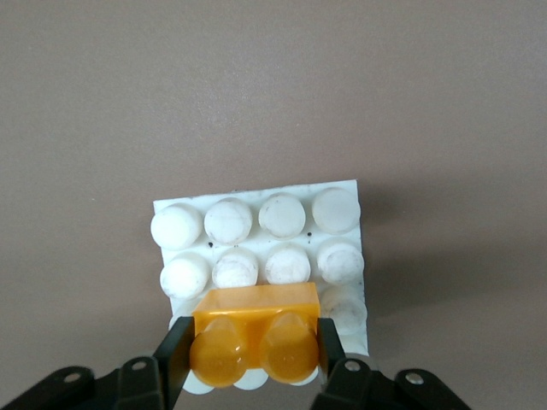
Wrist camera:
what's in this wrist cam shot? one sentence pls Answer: A black two-finger gripper has an orange two-stud toy brick between its fingers, above a larger white studded brick on a plain brownish-grey surface.
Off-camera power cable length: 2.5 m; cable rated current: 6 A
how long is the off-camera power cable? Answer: 2.5 m
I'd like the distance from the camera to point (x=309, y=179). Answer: 206 mm
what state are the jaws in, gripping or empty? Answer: closed on something, gripping
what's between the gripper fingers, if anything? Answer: an orange toy brick
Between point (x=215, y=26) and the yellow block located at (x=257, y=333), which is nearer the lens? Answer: The yellow block located at (x=257, y=333)
